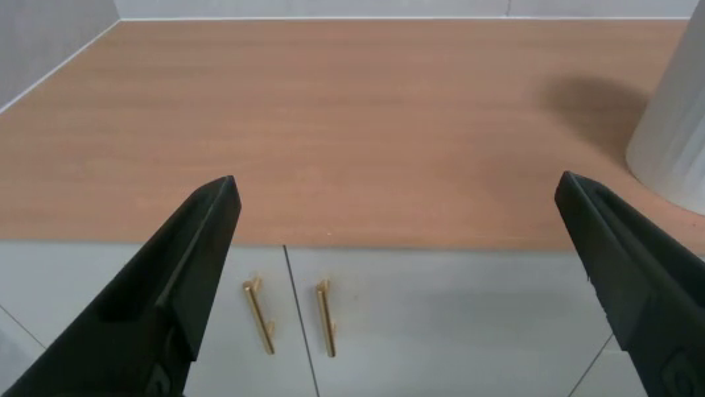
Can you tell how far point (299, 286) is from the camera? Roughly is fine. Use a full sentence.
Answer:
The distance from the camera to point (299, 286) comes out to 491 mm.
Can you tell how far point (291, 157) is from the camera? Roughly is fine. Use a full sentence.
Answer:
The distance from the camera to point (291, 157) comes out to 516 mm.
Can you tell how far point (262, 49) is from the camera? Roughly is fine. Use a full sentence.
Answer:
The distance from the camera to point (262, 49) comes out to 784 mm.
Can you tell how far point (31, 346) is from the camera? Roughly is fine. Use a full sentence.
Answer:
The distance from the camera to point (31, 346) comes out to 684 mm.
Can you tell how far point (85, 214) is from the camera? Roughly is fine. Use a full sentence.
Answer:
The distance from the camera to point (85, 214) comes out to 457 mm.
